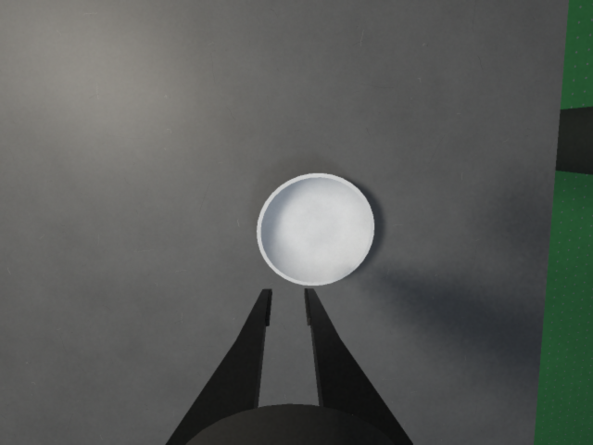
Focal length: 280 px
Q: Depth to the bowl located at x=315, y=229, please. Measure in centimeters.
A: It's 25.2 centimeters away.
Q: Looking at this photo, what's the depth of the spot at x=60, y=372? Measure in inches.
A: Around 11.0 inches.
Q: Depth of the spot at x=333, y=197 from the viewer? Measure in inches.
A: Somewhere near 9.5 inches.
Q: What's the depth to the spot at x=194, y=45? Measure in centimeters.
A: About 20.8 centimeters.
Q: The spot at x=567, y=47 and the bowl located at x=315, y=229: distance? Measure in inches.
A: I get 51.8 inches.
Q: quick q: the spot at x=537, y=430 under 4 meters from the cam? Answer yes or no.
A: Yes.
